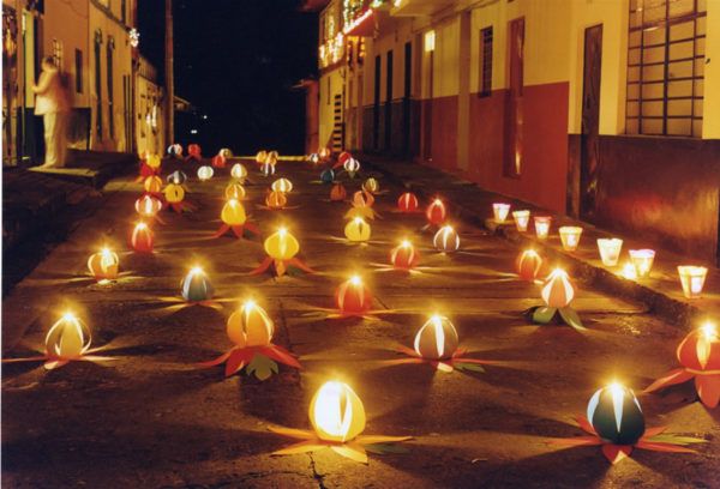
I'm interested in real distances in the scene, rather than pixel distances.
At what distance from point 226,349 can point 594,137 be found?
7975mm

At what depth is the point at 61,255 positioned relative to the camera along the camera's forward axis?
36.6 ft

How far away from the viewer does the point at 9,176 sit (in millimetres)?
16375

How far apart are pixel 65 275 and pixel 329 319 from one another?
10.1 ft

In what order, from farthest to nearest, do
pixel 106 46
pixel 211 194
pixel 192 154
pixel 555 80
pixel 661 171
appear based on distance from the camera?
pixel 106 46 → pixel 192 154 → pixel 211 194 → pixel 555 80 → pixel 661 171

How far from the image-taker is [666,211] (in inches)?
448

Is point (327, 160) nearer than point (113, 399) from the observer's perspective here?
No

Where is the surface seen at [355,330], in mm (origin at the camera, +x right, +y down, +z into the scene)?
(-29, 597, 7711)

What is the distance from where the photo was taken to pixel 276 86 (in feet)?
197

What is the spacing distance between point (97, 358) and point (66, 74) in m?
13.5

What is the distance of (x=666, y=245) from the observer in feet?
37.4

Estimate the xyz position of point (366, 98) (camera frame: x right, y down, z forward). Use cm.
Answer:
(20, -452, 3438)

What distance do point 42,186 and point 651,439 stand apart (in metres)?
12.7

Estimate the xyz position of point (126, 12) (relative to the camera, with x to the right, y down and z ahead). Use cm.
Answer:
(-847, -843, 4019)

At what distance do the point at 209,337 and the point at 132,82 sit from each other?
3510cm

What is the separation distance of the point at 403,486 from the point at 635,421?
1.14 metres

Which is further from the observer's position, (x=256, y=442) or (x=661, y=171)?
(x=661, y=171)

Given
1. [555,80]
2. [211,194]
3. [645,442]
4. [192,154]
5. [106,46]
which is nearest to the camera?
[645,442]

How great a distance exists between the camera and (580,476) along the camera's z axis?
4.60 meters

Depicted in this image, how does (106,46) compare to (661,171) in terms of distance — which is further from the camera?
(106,46)

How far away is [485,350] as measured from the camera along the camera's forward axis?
712 cm

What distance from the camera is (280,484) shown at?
14.6 ft

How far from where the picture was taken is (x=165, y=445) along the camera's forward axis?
4.97 metres
